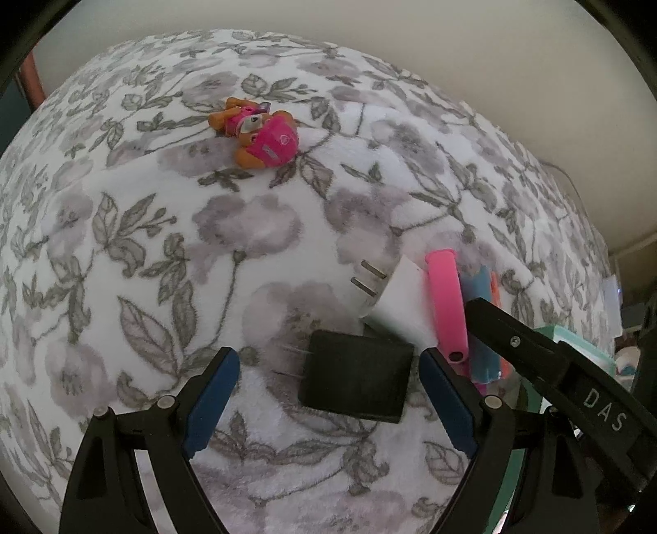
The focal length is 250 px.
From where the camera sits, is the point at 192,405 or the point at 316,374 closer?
the point at 192,405

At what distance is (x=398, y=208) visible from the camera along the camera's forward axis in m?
0.167

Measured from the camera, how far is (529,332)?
88 mm

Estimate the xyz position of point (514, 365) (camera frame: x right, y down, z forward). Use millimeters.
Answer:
(88, 39, 90)

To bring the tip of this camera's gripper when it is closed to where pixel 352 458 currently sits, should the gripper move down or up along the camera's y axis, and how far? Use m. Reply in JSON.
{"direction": "down", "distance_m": 0.070}

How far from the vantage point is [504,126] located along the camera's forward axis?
10.99 inches

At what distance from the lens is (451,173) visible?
0.644 feet

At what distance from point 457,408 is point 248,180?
0.172m

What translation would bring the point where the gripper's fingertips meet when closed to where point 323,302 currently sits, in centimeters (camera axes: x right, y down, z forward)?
(-0.2, -2.3, 1.4)

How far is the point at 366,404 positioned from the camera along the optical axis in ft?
0.352

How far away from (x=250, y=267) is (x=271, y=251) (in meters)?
0.016

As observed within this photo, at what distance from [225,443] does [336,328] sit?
0.308 feet

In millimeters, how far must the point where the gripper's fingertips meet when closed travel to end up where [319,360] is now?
20

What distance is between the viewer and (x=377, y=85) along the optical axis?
0.221 m

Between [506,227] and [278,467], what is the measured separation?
27.2 centimetres

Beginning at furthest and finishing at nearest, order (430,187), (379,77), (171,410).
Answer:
(379,77), (430,187), (171,410)

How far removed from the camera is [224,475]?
104 mm

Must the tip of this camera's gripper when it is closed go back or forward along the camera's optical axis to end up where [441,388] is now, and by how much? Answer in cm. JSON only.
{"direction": "back", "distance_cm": 4.3}

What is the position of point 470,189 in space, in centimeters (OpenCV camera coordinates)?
(13.4, -8.7, 19.7)

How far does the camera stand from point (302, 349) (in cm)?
13.5

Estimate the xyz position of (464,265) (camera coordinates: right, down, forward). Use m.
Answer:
(0.104, -0.013, 0.172)

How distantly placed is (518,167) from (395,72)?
0.210 metres

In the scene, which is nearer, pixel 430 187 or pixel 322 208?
pixel 322 208

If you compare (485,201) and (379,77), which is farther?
(379,77)

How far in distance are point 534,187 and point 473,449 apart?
0.347m

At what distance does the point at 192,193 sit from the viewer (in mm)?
145

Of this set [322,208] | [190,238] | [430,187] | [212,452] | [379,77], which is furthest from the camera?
[379,77]
